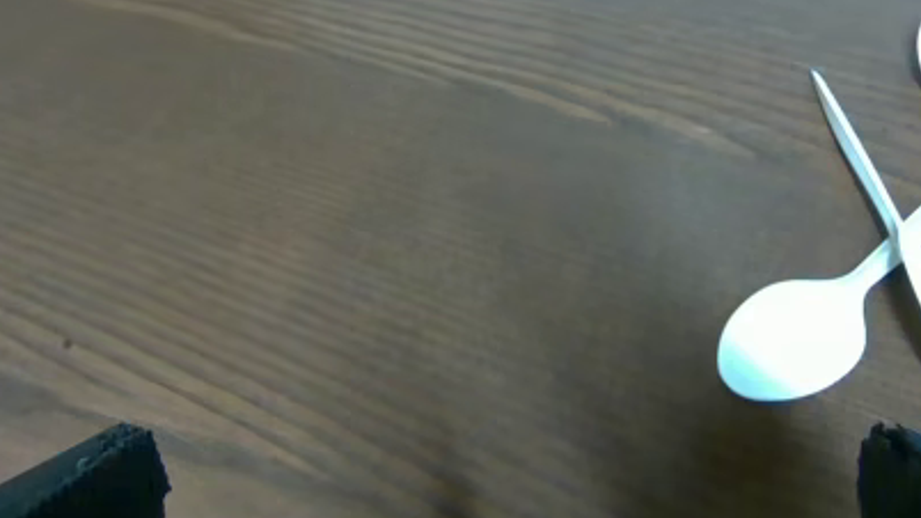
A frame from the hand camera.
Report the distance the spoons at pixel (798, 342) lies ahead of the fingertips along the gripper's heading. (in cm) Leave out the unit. 12.0
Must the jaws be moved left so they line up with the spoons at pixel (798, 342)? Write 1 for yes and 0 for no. 0
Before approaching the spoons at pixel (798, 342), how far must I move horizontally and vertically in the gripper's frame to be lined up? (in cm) right: 9.3; down: 6.9
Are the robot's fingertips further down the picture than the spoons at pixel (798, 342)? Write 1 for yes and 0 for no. 1
